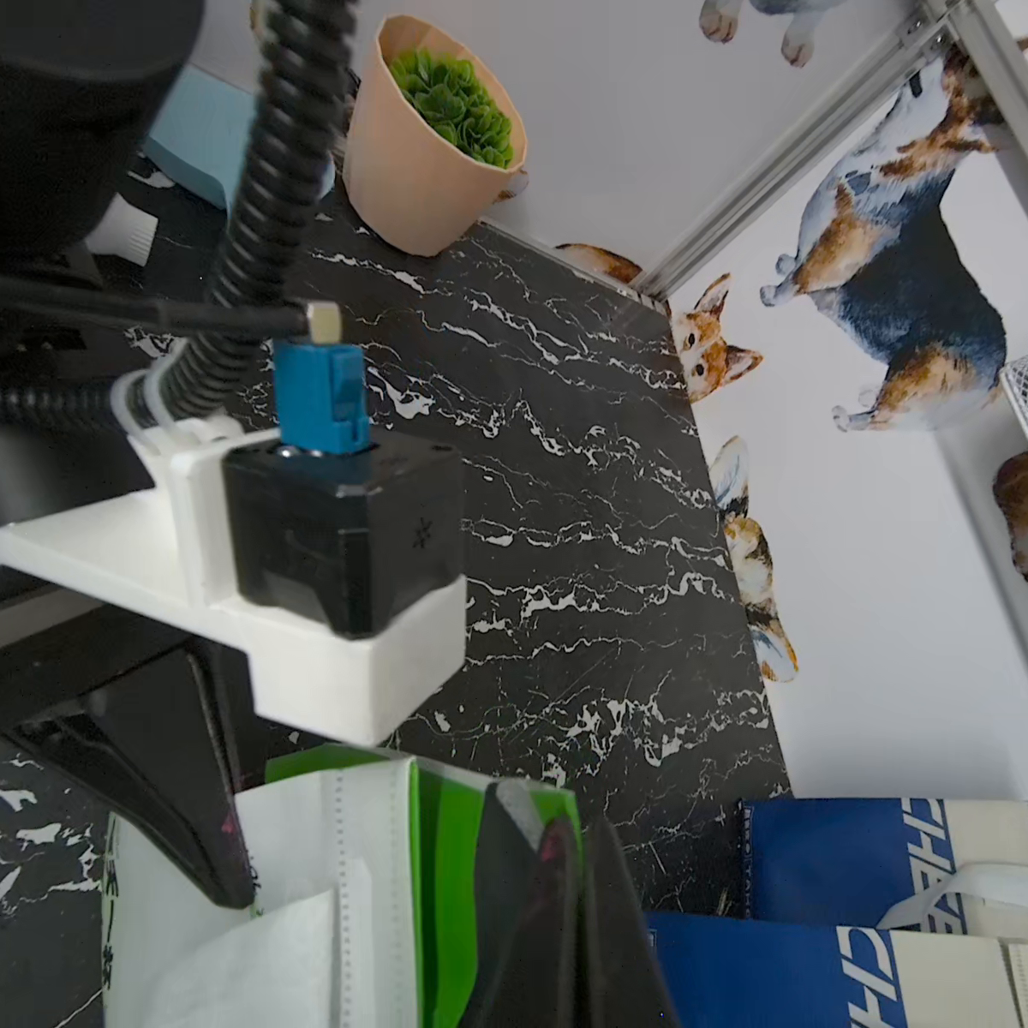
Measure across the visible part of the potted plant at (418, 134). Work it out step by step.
True size: about 16.5 cm
Opposite edges: (356, 210), (480, 61)
Size in the image = sqrt((480 - 356)^2 + (210 - 61)^2) = 194 px
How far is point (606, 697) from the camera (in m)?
0.498
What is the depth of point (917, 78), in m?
0.621
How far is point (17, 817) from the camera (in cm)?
25.6
